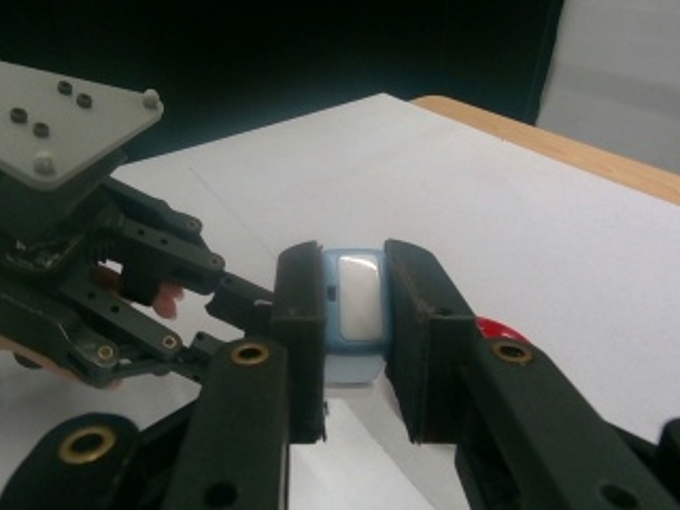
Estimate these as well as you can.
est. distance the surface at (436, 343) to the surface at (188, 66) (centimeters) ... 79.4
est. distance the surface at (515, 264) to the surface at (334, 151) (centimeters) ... 23.1
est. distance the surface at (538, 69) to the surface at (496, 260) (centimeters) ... 137.1
